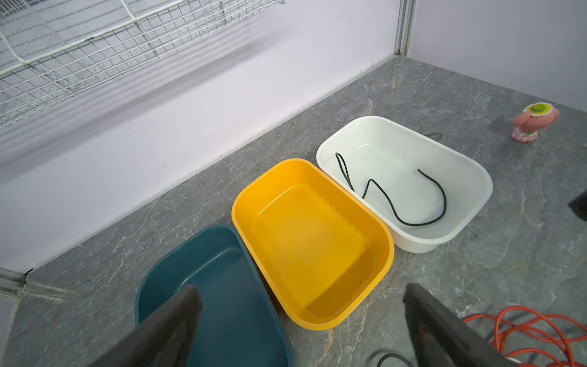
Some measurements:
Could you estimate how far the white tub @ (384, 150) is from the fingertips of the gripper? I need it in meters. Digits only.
0.395
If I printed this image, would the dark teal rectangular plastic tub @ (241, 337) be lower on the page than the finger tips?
yes
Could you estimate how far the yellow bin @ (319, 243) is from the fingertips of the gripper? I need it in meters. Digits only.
0.259
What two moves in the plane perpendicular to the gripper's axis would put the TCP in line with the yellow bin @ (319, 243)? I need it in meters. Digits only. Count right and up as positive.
[0.040, -0.156]
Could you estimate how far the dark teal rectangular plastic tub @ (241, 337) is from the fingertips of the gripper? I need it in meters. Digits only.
0.263
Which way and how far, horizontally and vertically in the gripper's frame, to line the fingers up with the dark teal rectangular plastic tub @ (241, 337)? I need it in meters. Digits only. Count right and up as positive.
[-0.077, -0.228]
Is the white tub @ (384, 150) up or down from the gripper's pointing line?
down
